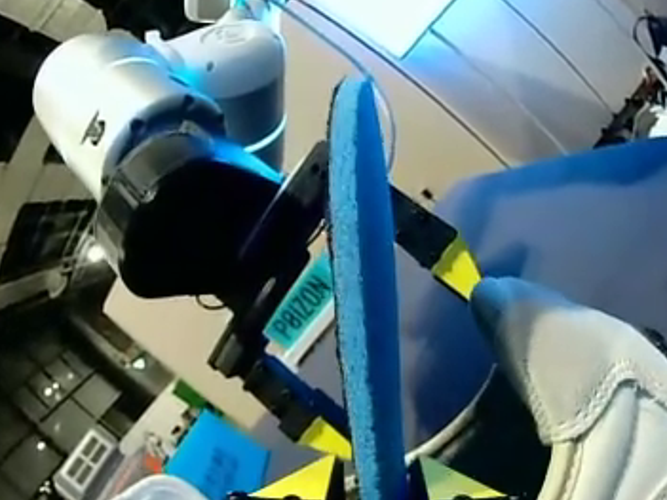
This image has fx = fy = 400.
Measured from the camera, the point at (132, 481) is 2.47 metres away.
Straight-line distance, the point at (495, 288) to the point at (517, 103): 2.23 metres.
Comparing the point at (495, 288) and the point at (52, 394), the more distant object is the point at (52, 394).
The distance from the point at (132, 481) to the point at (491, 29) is 3.90 metres.
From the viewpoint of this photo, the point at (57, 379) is 5.75 metres away.
